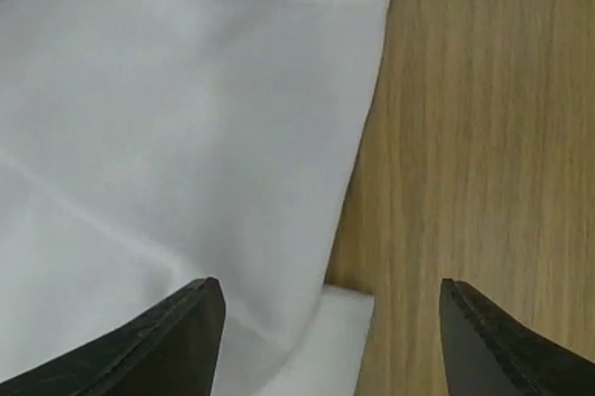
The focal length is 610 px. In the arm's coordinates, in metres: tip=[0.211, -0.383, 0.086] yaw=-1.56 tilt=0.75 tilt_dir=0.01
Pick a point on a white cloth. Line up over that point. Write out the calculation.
White cloth: pixel (59, 186)
Where the gripper would land: (338, 243)
Error right in the picture ~ -0.098 m
Error up in the picture ~ 0.022 m
Picture right, in the arm's axes = (cos(yaw), sin(yaw)) = (cos(-1.56), sin(-1.56)) = (0.011, -1.000)
Picture up, in the arm's axes = (-sin(yaw), cos(yaw)) = (1.000, 0.011)
Move = error right * picture right + error up * picture up = -0.098 * (0.011, -1.000) + 0.022 * (1.000, 0.011) = (0.021, 0.098) m
New position = tip + move = (0.211, -0.383) + (0.021, 0.098) = (0.232, -0.285) m
Distance to move = sqrt(0.021**2 + 0.098**2) = 0.100 m
Lined up already (within 0.02 m)? 0.100 >= 0.02, so no
